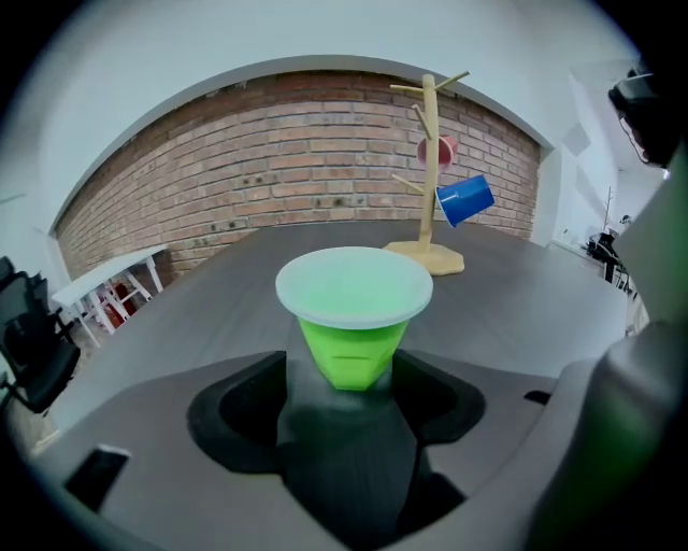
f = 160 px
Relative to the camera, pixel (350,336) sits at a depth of 5.9 centimeters.
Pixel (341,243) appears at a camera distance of 39.8 centimeters.
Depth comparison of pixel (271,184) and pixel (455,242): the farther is pixel (271,184).
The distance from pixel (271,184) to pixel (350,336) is 77.2 centimeters.
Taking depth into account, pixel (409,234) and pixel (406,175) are 39.4 centimeters apart.
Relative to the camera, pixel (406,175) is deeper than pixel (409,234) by 18.9 centimeters.
